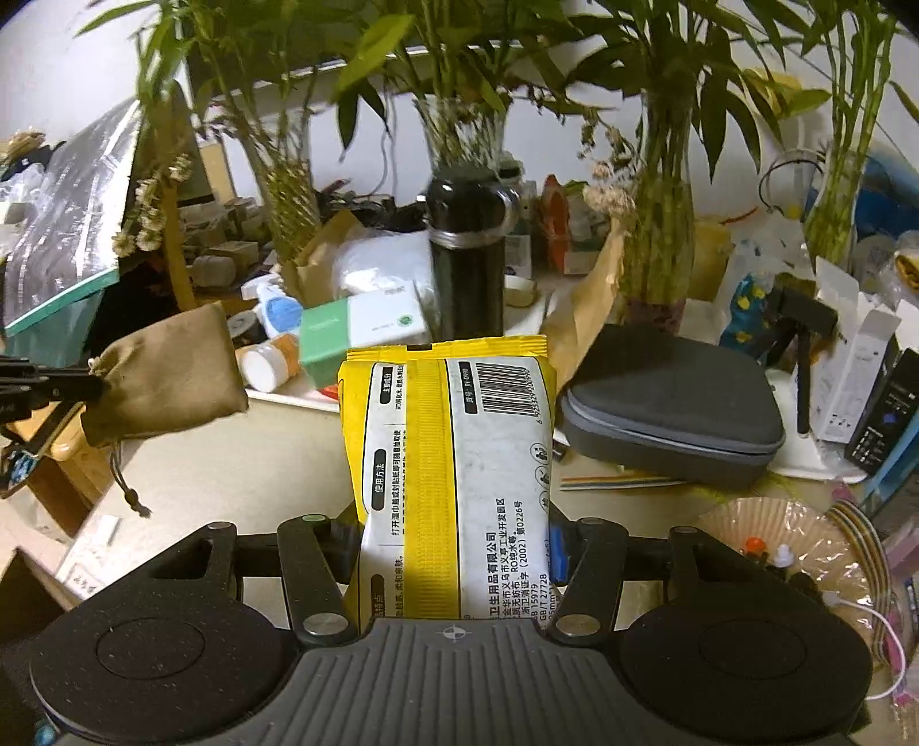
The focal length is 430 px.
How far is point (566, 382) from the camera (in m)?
0.360
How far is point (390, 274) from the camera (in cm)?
49.6
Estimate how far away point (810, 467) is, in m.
0.339
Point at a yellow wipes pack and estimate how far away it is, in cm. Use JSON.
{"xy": [454, 459], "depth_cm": 11.4}
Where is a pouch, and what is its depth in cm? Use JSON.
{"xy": [167, 372], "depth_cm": 24.4}
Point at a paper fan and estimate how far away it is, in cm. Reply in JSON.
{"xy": [787, 528], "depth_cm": 28.1}
